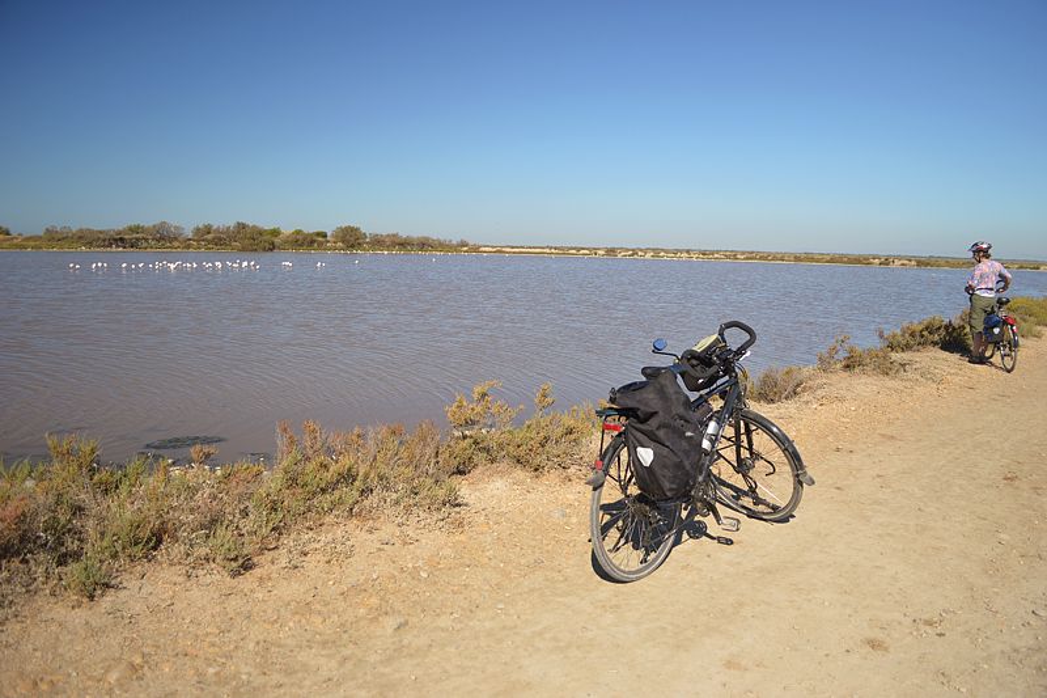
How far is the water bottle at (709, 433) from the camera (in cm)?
448.0
